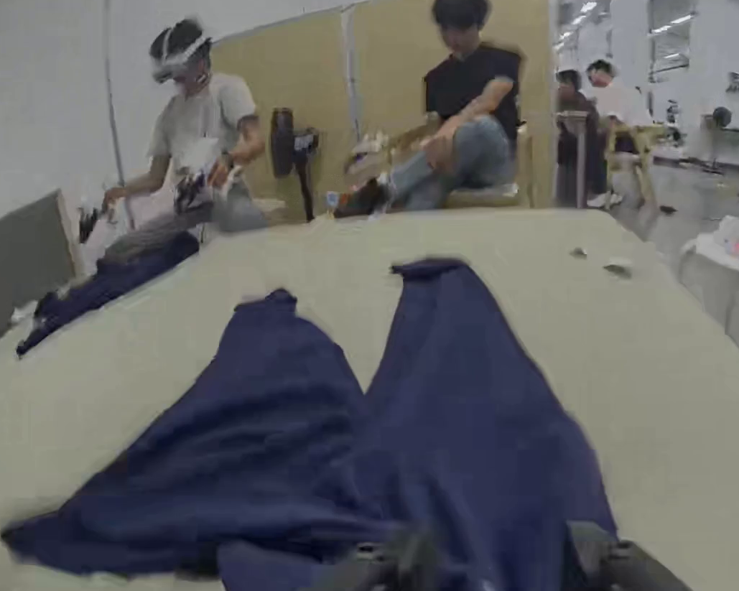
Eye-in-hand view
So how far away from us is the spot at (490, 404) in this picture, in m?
0.322 metres
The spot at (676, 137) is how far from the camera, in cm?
536.2 centimetres
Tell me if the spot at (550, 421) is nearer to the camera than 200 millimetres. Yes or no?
no
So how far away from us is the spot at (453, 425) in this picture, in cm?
30.9 centimetres
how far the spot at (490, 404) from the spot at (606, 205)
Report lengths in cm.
311.0 centimetres
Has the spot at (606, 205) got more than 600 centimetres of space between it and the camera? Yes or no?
no
